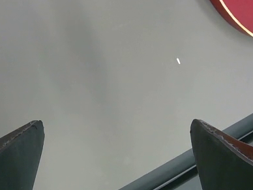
**What's the range from the camera to the table seen at (x=33, y=34) (millimeters)? Digits only.**
252

**Estimate the camera's range to point (x=206, y=90). Use millimeters. Digits only.**
344

**How far from the camera would you say point (x=188, y=69) is (millimeters)? Digits only.**
328

